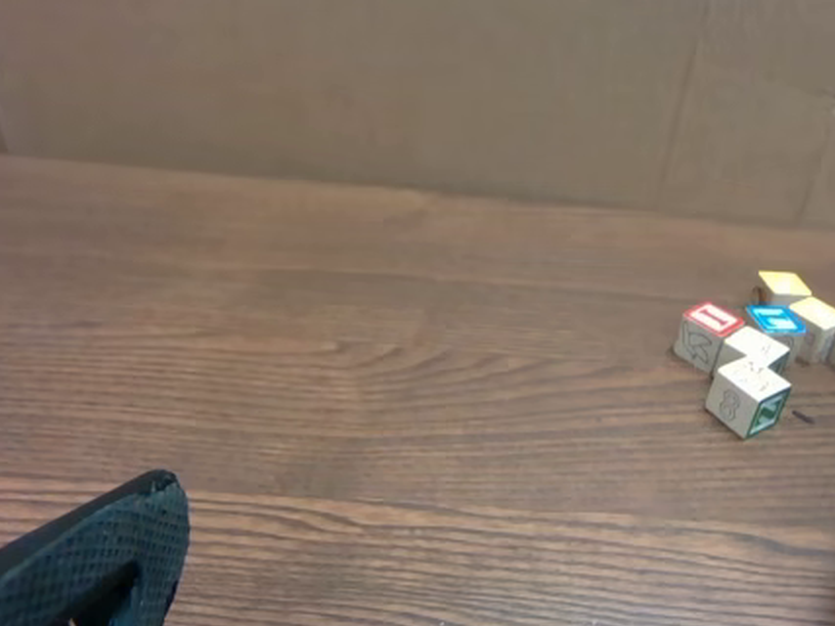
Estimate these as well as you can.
Question: From where this photo was taken, how far away is the pale whitish block at <749, 392>? Answer in centimetres.
Answer: approx. 34.9 cm

Question: I need to line up with the pale whitish block at <749, 392>. How far sideways? Answer in centimetres.
Answer: right by 13.1 cm

